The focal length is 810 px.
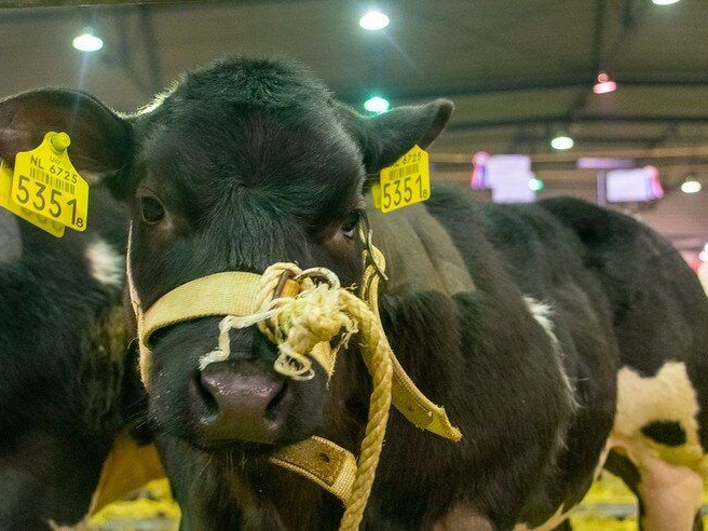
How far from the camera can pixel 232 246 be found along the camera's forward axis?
4.95ft

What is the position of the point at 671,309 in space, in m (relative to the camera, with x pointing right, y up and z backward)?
(1.32, -0.18, -3.36)

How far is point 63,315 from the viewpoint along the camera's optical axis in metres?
2.35

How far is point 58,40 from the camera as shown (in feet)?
24.5

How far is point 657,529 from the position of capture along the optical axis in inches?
136

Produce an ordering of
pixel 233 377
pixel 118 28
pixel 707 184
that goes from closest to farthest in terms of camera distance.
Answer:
pixel 233 377
pixel 118 28
pixel 707 184

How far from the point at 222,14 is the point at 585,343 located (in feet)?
18.2

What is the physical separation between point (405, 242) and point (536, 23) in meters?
5.88

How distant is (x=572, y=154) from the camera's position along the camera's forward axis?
710 centimetres

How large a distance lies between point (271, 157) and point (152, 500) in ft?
14.3

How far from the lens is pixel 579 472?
107 inches

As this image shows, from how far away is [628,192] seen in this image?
280 inches

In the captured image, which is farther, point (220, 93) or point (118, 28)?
point (118, 28)

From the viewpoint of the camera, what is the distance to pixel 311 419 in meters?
1.42

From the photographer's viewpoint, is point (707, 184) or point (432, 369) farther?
point (707, 184)

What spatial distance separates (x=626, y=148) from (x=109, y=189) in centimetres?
1311

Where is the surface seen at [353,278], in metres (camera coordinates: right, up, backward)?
(0.00, -0.03, -1.80)

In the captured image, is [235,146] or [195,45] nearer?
[235,146]

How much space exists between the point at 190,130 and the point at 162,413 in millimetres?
596

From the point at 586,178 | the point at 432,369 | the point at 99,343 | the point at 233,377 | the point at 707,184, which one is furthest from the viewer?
the point at 707,184

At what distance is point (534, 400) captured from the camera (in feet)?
7.28

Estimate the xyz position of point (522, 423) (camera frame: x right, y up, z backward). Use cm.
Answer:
(45, -43, -217)

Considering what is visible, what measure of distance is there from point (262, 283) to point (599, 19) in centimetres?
714
